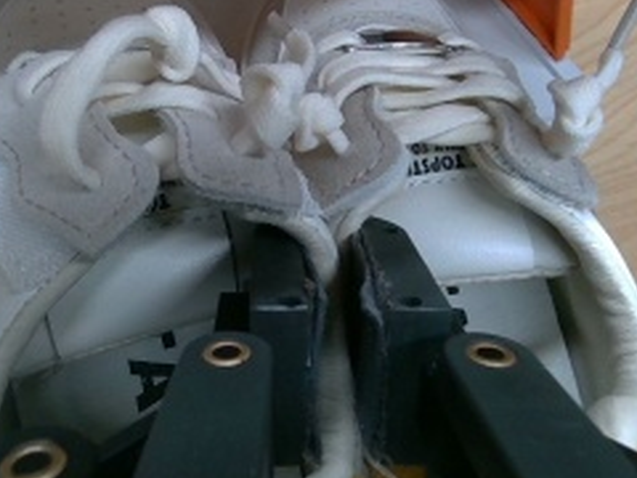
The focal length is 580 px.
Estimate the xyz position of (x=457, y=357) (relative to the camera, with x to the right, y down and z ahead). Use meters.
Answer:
(0.017, 0.014, 0.072)

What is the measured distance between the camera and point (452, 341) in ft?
0.247

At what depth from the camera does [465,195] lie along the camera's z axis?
112 millimetres

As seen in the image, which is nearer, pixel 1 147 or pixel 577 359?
pixel 1 147

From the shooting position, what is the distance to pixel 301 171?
99mm

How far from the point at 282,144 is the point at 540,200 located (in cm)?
4.7

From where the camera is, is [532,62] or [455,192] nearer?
[455,192]

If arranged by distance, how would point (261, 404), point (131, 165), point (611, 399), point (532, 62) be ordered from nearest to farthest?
point (261, 404) → point (131, 165) → point (611, 399) → point (532, 62)

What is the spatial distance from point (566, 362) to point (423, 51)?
68mm

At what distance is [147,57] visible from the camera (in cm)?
9.1

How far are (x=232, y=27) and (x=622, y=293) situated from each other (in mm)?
156

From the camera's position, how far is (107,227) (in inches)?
3.04

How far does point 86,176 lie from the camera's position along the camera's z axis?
79mm

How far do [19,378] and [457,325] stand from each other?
68 millimetres

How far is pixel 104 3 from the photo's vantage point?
123 mm

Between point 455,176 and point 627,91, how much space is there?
0.166 m

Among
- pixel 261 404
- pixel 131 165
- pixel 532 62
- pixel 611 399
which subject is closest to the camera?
pixel 261 404

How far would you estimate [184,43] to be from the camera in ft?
0.301

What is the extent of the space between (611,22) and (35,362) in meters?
0.264

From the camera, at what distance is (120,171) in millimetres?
81

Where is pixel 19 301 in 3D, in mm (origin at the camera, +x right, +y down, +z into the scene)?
(-41, 9, 76)

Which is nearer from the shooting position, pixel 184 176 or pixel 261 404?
pixel 261 404

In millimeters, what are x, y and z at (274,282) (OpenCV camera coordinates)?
(-6, 6, 83)
